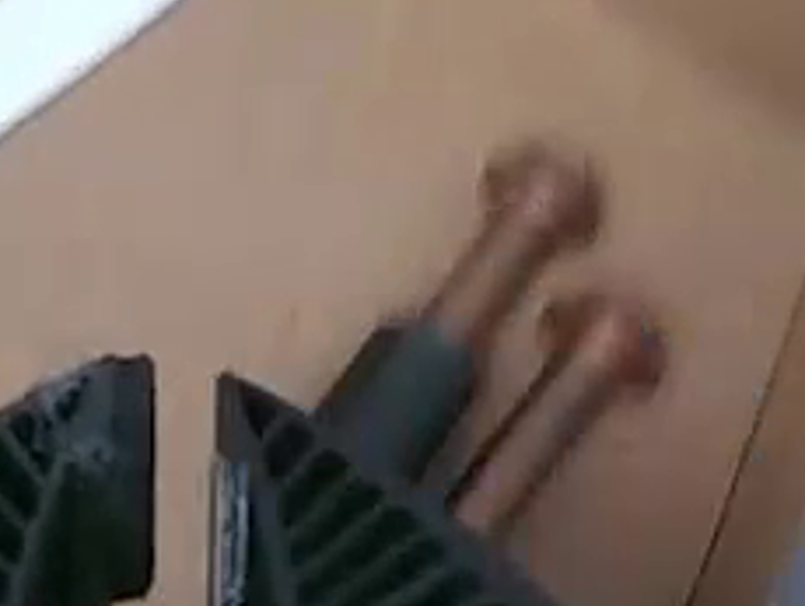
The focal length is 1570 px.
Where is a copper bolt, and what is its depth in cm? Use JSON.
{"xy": [540, 187], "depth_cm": 24.3}
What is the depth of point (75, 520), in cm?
11.4
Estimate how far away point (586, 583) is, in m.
0.237
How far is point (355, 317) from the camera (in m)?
0.243
